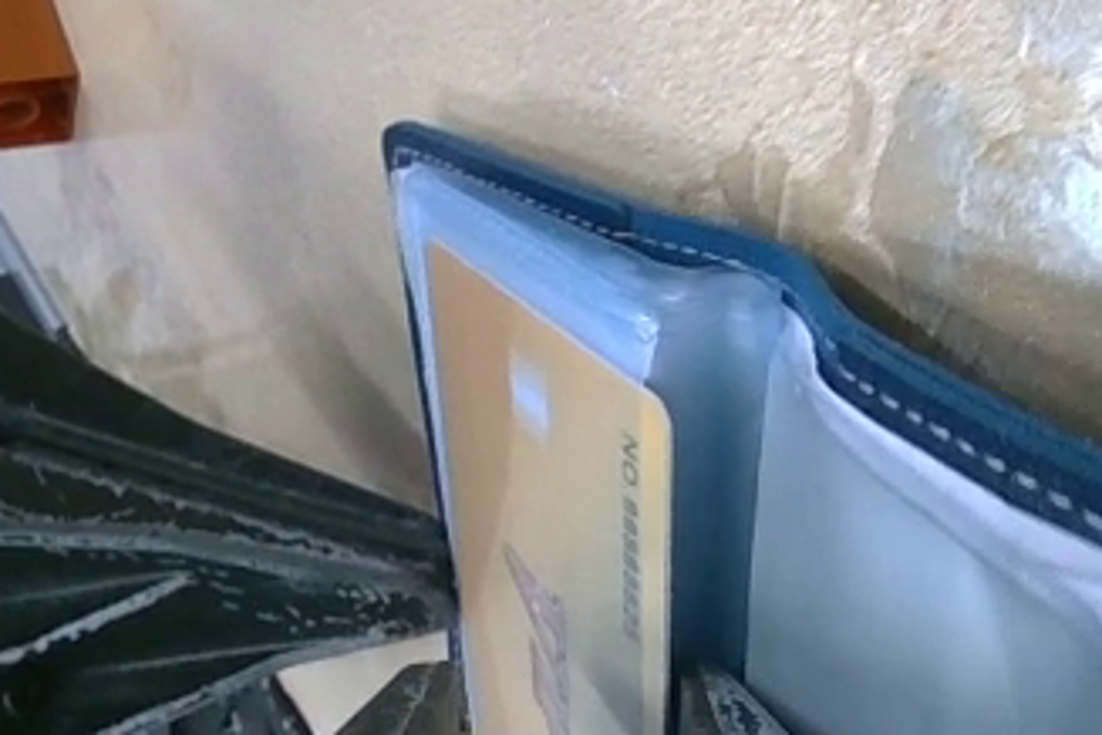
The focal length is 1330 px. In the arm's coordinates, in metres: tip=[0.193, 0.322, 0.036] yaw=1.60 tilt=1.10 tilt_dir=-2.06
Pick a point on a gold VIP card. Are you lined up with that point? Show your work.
Gold VIP card: pixel (554, 436)
Spot straight below the gripper: (597, 680)
Gap right in the picture: about -0.005 m
Gap up in the picture: about 0.028 m
Picture right, in the arm's axes = (cos(yaw), sin(yaw)) = (cos(1.60), sin(1.60)) = (-0.029, 1.000)
Picture up, in the arm's axes = (-sin(yaw), cos(yaw)) = (-1.000, -0.029)
Move = gap right * picture right + gap up * picture up = -0.005 * (-0.029, 1.000) + 0.028 * (-1.000, -0.029) = (-0.028, -0.006) m
New position = tip + move = (0.193, 0.322) + (-0.028, -0.006) = (0.165, 0.316) m
Distance to move = sqrt((-0.028)^2 + (-0.006)^2) = 0.029 m
Lined up (within 0.02 m)? 0.029 >= 0.02, so no
